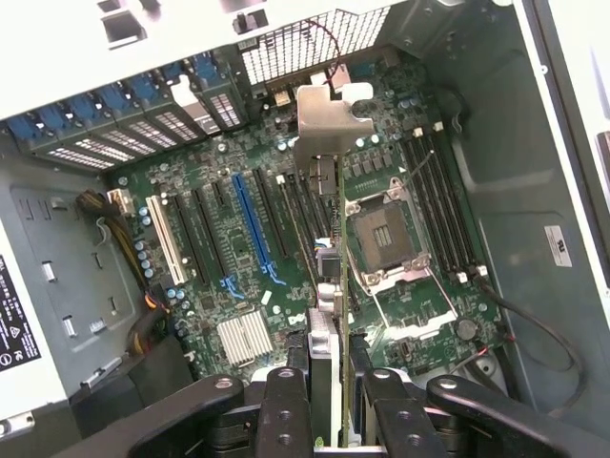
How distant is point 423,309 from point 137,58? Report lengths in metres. Straight line: 0.317 m.
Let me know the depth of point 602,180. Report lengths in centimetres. Its depth is about 21.7 cm.
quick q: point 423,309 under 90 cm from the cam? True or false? true
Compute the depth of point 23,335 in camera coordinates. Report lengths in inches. About 8.6 in.
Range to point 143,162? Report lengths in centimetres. Around 35.8 cm.
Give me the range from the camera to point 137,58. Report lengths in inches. 8.2 in from the camera.
